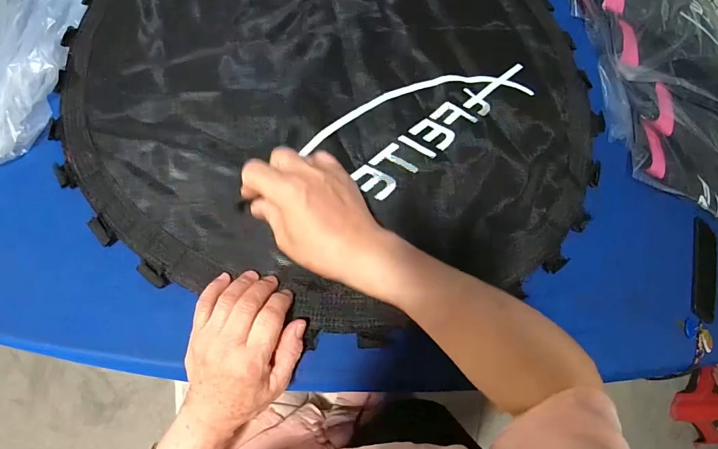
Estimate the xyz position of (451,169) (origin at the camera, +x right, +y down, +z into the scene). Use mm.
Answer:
(106, -63, 460)

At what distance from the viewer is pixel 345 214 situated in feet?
1.113

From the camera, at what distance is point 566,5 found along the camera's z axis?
24.16 inches

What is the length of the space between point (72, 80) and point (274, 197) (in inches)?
12.61

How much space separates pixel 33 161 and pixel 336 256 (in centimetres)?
36.1

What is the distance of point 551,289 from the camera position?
1.397ft

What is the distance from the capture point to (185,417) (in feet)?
1.071

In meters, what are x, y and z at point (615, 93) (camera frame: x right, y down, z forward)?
(0.427, -0.216, 0.558)

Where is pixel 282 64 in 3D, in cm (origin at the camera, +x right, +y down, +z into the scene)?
(-8.4, -19.3, 46.6)

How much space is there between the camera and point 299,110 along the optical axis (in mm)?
453

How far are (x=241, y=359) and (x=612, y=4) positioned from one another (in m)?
0.743

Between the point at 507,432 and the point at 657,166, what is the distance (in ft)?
1.500

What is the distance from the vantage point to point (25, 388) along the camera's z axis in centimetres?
82.5

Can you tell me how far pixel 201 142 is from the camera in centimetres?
41.3

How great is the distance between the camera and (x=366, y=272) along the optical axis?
0.333 m

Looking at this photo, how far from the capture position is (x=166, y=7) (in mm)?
459
